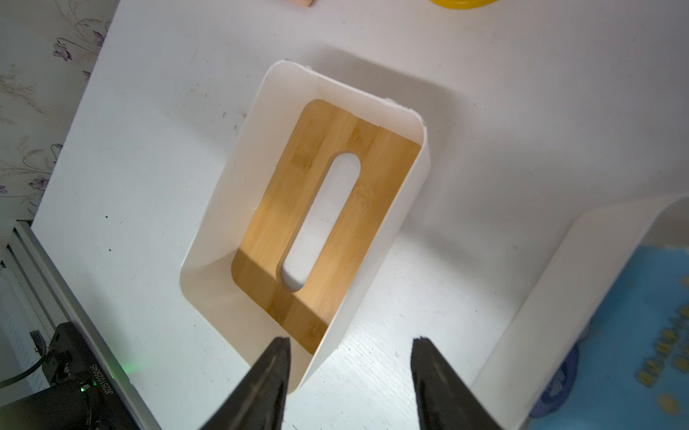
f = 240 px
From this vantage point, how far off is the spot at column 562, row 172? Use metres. About 0.151 m.
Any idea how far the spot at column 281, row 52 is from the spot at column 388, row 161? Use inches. Roughly 6.0 in.
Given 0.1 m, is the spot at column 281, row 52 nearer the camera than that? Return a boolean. false
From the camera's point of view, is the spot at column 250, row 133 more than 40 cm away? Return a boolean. false
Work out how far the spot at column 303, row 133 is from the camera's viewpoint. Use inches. About 8.2 in.
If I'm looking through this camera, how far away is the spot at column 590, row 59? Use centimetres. Maybe 15.1 cm.
